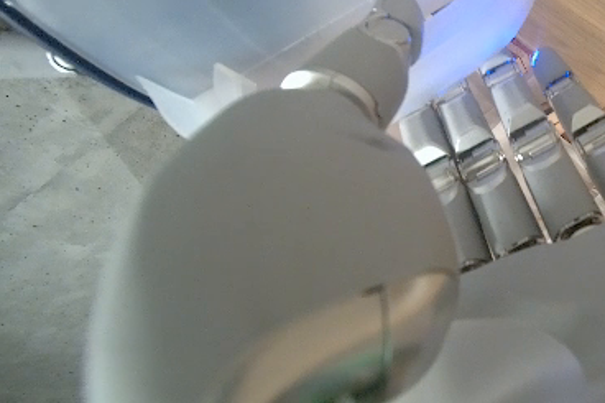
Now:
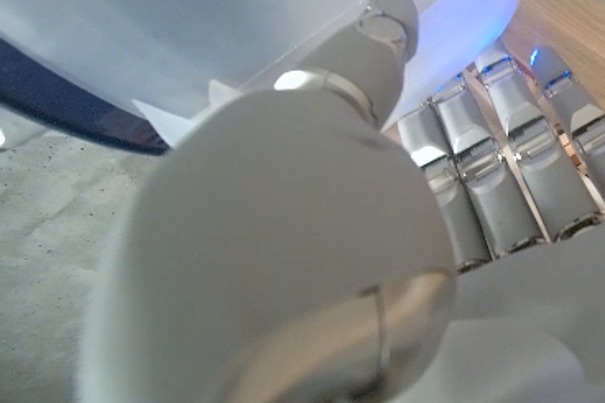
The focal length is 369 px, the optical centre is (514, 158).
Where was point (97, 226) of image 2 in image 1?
[85, 200]
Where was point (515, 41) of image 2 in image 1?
hidden
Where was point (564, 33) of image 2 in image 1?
[561, 4]
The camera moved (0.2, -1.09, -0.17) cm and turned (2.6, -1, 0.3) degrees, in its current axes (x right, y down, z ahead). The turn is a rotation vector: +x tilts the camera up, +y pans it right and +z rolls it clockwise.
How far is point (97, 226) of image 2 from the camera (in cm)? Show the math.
Same point in image 1: (85, 200)
Lens distortion: small
Without the rotation = (85, 200) rotated by (-2.6, 1, -0.3) degrees = (98, 218)
Parallax in y = 218 - 226 = -8 px, too small to triangulate
Depth ≈ 77.1 cm
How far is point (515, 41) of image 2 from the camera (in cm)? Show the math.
Same point in image 1: hidden, so can't triangulate
Depth ≈ 67.5 cm
